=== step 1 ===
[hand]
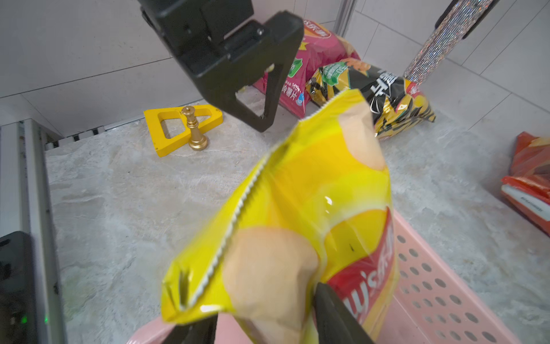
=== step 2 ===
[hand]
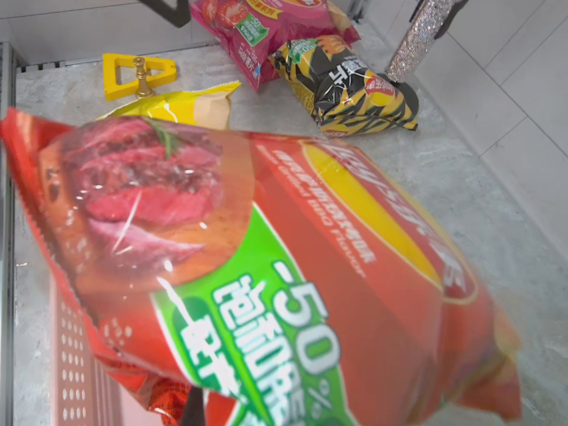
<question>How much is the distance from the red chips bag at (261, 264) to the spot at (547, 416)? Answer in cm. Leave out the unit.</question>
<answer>47.5</answer>
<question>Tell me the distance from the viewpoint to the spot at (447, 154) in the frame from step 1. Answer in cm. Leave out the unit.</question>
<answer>36.7</answer>
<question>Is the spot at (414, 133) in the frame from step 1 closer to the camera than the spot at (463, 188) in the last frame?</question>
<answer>Yes.</answer>
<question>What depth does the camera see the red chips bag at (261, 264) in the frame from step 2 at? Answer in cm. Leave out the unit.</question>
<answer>9.2</answer>
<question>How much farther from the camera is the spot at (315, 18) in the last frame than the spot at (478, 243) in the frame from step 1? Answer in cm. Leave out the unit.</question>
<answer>27.6</answer>
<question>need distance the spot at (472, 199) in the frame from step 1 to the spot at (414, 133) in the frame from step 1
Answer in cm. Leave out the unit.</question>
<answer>14.8</answer>
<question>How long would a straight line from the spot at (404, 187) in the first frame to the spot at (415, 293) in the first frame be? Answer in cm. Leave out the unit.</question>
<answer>17.1</answer>
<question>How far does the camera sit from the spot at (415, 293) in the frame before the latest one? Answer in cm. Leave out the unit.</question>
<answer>20.4</answer>
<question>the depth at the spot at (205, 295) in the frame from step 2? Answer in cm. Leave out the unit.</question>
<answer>8.4</answer>
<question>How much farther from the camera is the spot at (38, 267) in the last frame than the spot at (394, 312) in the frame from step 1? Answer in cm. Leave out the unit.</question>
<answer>12.2</answer>
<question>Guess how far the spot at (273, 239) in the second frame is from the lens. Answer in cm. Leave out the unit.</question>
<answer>9.6</answer>
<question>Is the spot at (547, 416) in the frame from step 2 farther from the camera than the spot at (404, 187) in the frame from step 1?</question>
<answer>Yes.</answer>
